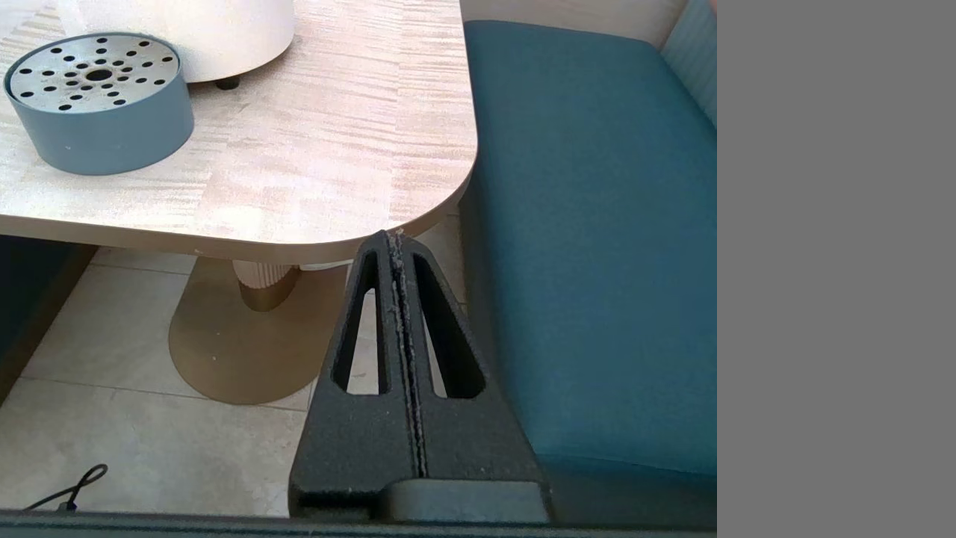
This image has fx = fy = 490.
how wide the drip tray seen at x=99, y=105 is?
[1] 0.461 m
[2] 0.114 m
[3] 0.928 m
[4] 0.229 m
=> [2]
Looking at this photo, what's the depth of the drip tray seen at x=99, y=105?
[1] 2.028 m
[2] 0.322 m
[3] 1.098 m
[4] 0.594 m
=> [2]
